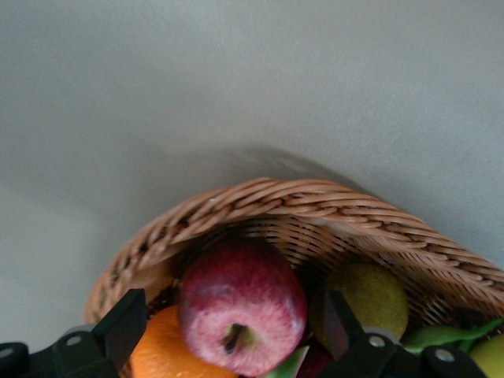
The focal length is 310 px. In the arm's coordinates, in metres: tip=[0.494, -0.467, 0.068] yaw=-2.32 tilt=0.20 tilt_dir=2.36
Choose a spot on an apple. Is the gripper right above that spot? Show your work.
Apple: at (244, 309)
Where the gripper would land: (235, 307)
Offset right in the picture ≈ 0.005 m
Offset up in the picture ≈ 0.008 m
Picture right, in the arm's axes = (cos(yaw), sin(yaw)) = (cos(-2.32), sin(-2.32)) = (-0.681, -0.732)
Picture up, in the arm's axes = (-sin(yaw), cos(yaw)) = (0.732, -0.681)
Move = offset right · picture right + offset up · picture up = 0.005 · (-0.681, -0.732) + 0.008 · (0.732, -0.681) = (0.002, -0.009) m
New position = tip + move = (0.494, -0.467) + (0.002, -0.009) = (0.496, -0.476) m
Distance to move = √(0.002² + (-0.009)²) = 0.009 m
Lined up (within 0.02 m)? 0.009 < 0.02, so yes
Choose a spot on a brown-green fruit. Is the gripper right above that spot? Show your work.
Brown-green fruit: at (375, 294)
Where the gripper would land: (235, 307)
Offset right in the picture ≈ 0.087 m
Offset up in the picture ≈ -0.014 m (measured parallel to the ground, though from here the point appears above the landing spot)
Picture right, in the arm's axes = (cos(yaw), sin(yaw)) = (cos(-2.32), sin(-2.32)) = (-0.681, -0.732)
Picture up, in the arm's axes = (-sin(yaw), cos(yaw)) = (0.732, -0.681)
Move = offset right · picture right + offset up · picture up = 0.087 · (-0.681, -0.732) + (-0.014) · (0.732, -0.681) = (-0.069, -0.054) m
New position = tip + move = (0.494, -0.467) + (-0.069, -0.054) = (0.425, -0.521) m
Distance to move = √((-0.069)² + (-0.054)²) = 0.088 m
Lined up (within 0.02 m)? 0.088 ≥ 0.02, so no
